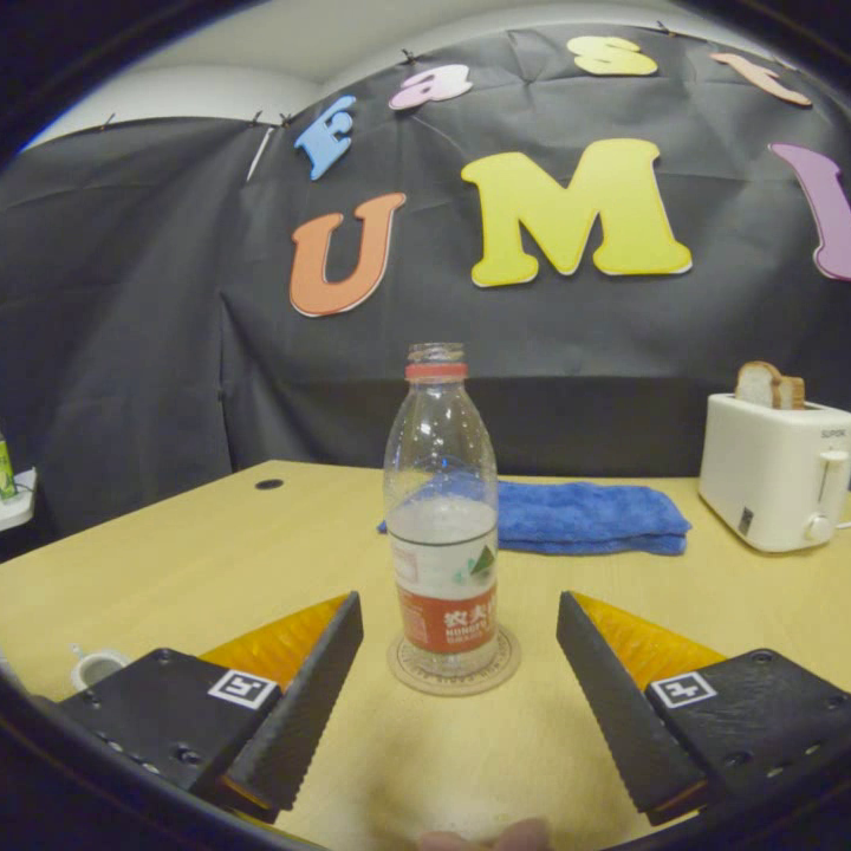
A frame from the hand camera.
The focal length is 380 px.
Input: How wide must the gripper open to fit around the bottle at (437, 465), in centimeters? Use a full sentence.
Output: In reality, the bottle at (437, 465) is 5.5 cm wide.
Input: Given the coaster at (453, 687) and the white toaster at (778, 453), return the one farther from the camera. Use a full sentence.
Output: Comparing how far the coaster at (453, 687) and the white toaster at (778, 453) are from the camera, the farther is the white toaster.
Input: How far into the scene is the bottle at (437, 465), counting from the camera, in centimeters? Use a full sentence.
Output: Relative to the camera, the bottle at (437, 465) sits at a depth of 17.3 cm.
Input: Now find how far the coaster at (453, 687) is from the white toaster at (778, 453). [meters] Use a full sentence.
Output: The straight-line distance between the white toaster at (778, 453) and the coaster at (453, 687) is 0.358 m.
